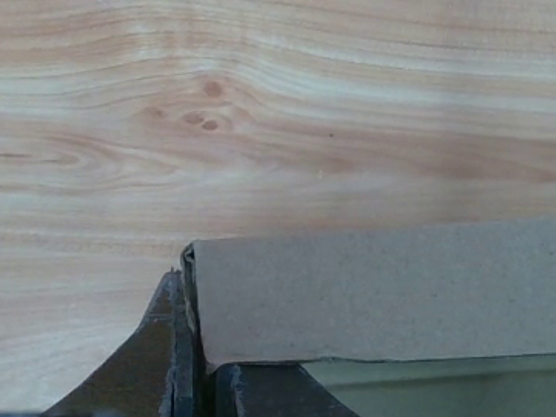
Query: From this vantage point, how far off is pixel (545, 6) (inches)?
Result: 8.5
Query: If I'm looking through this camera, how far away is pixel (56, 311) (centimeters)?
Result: 18.0
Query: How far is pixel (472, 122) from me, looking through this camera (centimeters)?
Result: 20.4
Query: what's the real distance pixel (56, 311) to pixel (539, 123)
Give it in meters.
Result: 0.151
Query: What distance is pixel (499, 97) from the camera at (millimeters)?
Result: 207
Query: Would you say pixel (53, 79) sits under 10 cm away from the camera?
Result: No.
